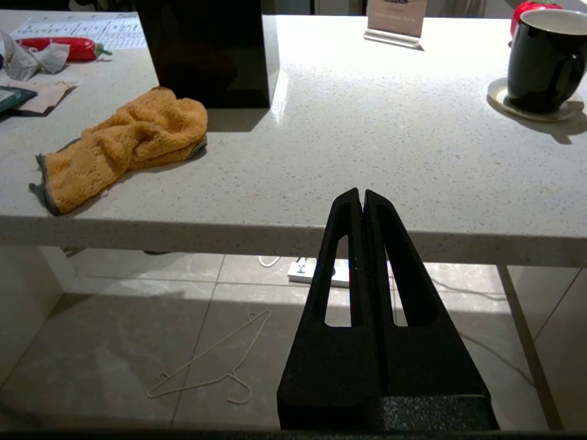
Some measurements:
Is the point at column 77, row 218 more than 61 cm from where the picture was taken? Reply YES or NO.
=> NO
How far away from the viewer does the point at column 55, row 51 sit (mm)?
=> 606 mm
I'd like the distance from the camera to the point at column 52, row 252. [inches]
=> 55.0 in
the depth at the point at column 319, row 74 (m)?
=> 0.575 m
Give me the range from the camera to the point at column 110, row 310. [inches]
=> 54.8 in
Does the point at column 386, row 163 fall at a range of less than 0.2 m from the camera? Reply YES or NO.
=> NO
